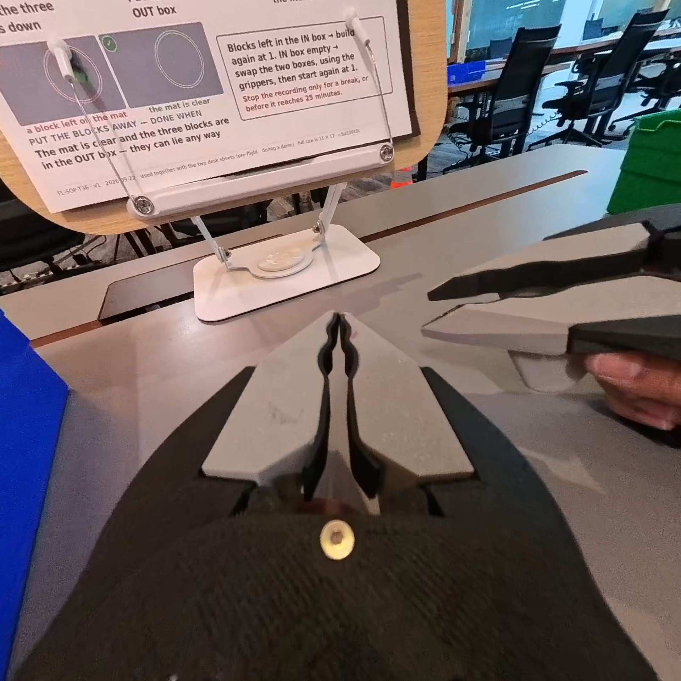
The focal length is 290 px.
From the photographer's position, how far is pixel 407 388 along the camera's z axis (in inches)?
3.45

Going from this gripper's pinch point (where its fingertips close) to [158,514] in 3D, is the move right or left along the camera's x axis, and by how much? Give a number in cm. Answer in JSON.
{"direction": "left", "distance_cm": 3.6}

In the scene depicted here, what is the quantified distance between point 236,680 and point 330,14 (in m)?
0.325

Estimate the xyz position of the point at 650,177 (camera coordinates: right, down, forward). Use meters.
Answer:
(0.351, -0.185, 0.324)

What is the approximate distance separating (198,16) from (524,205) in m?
0.448

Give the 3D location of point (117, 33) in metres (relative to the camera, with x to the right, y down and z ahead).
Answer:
(-0.137, -0.190, 0.176)

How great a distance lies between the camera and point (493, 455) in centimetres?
6.8

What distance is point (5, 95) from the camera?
0.562 ft

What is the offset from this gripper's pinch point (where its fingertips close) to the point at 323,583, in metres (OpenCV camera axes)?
(-0.002, 0.052, -0.108)

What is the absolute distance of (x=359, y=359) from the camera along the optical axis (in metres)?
0.100

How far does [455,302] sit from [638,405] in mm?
157

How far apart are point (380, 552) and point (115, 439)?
0.242 metres

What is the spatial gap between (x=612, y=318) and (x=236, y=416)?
0.135m

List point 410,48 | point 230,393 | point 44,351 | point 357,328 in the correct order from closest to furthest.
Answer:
point 230,393, point 357,328, point 410,48, point 44,351

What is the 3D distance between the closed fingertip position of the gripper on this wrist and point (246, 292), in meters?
0.218

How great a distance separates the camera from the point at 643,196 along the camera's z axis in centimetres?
33.8

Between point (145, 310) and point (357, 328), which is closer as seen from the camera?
point (357, 328)

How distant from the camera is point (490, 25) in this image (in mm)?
4649

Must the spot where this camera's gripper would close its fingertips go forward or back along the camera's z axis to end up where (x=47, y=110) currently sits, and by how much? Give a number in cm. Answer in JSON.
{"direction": "forward", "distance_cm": 2.6}

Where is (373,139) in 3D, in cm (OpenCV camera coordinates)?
(2.8, -16.9, 24.1)

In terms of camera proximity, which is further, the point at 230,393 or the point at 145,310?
the point at 145,310

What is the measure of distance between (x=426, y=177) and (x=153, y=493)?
11.821ft

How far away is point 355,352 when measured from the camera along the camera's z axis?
103 mm

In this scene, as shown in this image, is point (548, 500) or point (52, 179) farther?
point (52, 179)

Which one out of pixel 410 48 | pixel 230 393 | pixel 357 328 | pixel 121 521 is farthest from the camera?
pixel 410 48

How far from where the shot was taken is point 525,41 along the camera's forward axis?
198.4cm

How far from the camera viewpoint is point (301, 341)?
0.108 meters
